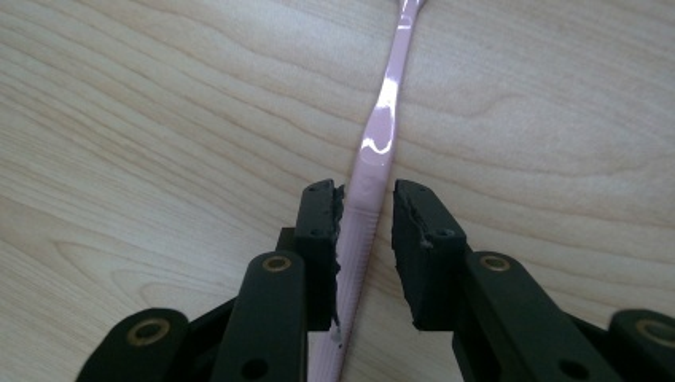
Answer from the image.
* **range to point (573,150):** 11.7 cm
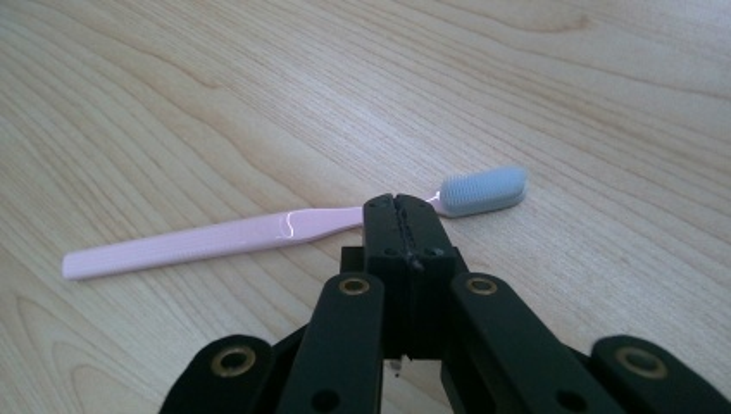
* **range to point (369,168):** 14.3 cm
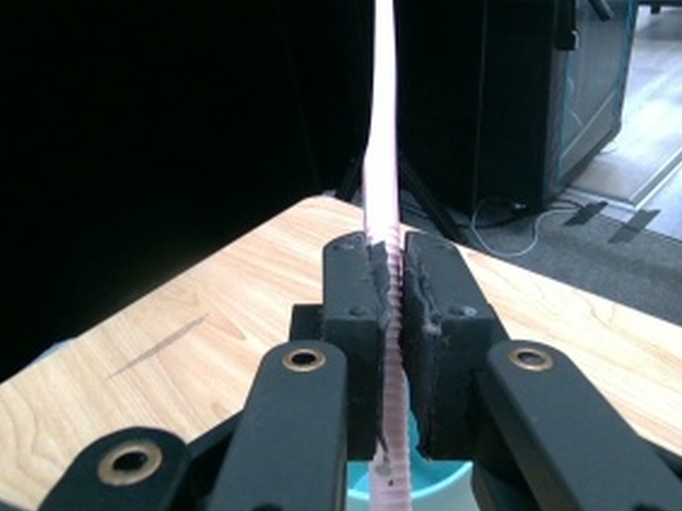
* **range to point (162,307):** 46.6 cm
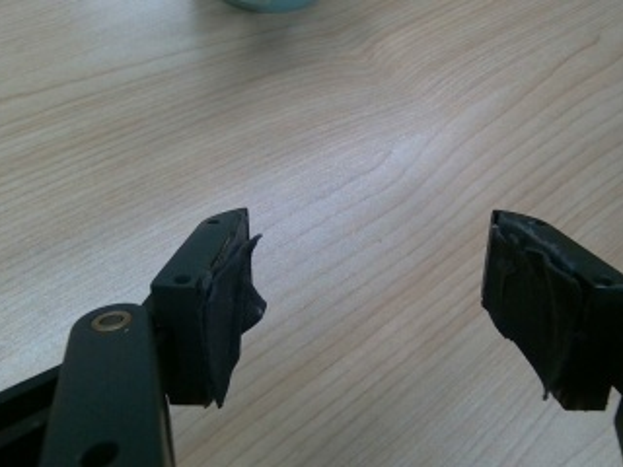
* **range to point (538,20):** 22.7 cm
